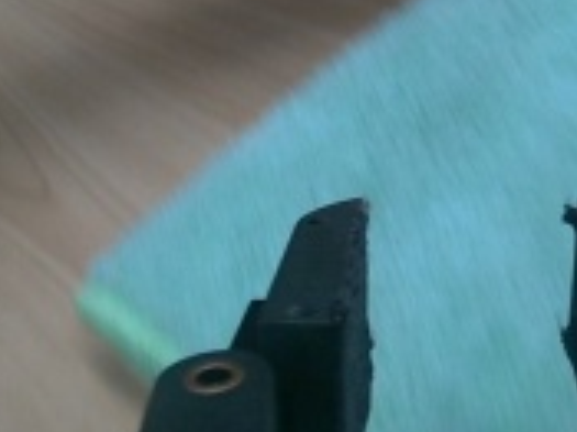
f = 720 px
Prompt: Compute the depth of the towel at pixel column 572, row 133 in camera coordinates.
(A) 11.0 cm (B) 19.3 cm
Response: (B) 19.3 cm

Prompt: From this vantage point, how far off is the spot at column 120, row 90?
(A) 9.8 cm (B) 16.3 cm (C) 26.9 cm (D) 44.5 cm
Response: (C) 26.9 cm

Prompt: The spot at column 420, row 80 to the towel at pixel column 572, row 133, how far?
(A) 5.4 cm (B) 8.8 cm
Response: (A) 5.4 cm

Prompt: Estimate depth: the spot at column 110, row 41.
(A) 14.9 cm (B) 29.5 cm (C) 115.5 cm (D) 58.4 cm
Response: (B) 29.5 cm

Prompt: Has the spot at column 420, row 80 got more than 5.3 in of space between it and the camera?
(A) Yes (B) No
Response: (A) Yes

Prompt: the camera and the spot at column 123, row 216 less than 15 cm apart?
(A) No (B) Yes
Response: (A) No

